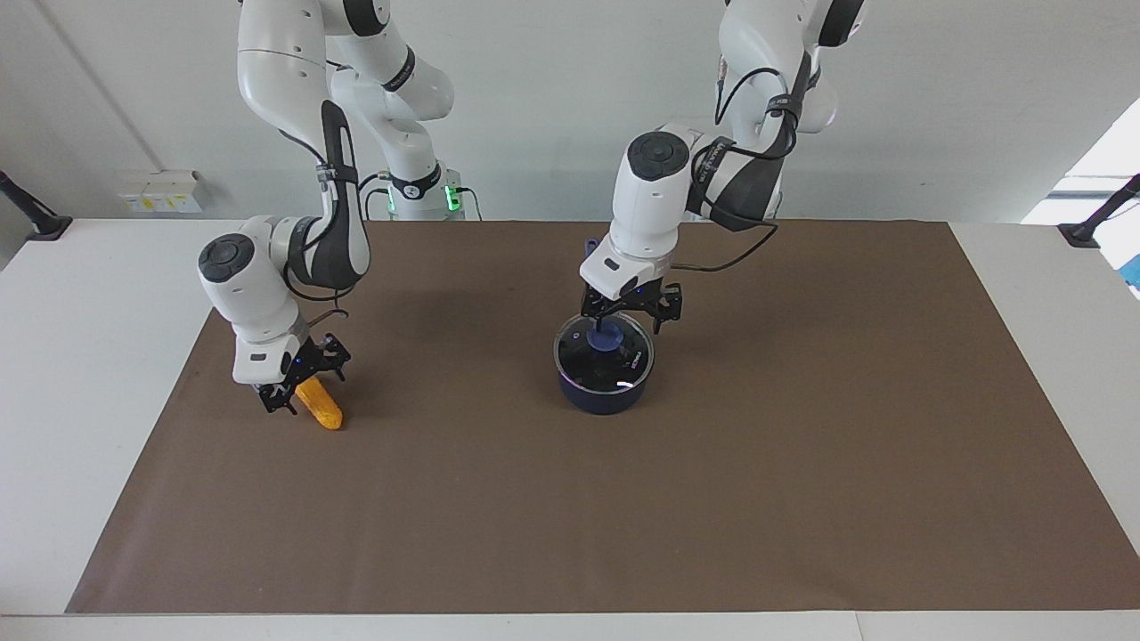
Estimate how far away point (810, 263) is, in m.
1.17
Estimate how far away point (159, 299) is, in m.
1.09
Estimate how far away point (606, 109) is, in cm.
173.5
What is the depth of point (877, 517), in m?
0.86
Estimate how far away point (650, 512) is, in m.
0.86
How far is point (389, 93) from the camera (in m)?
1.09
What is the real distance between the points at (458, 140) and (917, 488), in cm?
158.0
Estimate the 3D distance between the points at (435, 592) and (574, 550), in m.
0.21
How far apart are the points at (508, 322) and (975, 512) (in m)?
0.85
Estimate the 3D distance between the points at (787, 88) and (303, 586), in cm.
94.7
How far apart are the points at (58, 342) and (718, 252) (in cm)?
130.9
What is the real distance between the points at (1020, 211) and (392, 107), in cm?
231.8
